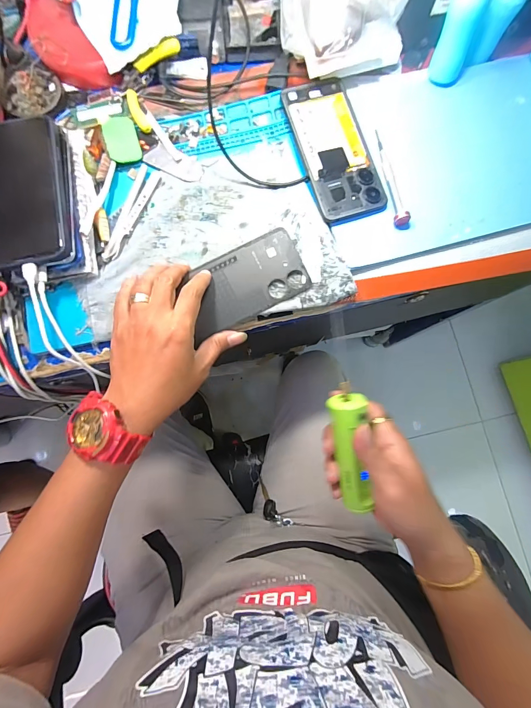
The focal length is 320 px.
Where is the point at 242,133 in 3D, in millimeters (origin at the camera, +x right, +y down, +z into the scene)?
(-28, -264, 386)

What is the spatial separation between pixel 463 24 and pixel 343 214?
0.742 ft

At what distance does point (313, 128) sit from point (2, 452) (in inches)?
50.19

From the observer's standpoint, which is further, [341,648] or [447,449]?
[447,449]

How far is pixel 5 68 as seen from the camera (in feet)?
1.30

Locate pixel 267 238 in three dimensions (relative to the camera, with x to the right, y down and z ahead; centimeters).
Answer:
(0.3, -12.7, 35.6)

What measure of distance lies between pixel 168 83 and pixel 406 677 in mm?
629

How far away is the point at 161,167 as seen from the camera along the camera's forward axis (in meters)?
0.38

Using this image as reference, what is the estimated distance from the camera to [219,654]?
25.4 cm

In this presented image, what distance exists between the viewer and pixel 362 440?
280mm

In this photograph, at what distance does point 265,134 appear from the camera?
0.38m

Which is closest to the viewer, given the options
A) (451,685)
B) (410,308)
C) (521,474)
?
(451,685)

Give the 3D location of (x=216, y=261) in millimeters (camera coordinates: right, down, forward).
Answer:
(-54, -102, 357)

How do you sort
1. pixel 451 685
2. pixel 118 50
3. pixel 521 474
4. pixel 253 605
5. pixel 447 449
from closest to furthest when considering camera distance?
1. pixel 451 685
2. pixel 253 605
3. pixel 118 50
4. pixel 521 474
5. pixel 447 449

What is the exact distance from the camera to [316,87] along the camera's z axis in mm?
375

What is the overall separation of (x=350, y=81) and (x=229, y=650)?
0.60 metres

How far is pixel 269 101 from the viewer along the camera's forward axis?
385 millimetres

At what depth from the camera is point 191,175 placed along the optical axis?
0.38 meters

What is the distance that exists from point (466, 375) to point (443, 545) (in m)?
1.07

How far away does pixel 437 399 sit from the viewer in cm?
136.2

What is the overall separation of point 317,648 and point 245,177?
0.46 metres

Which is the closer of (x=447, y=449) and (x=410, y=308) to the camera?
(x=410, y=308)

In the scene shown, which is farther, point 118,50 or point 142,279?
point 118,50
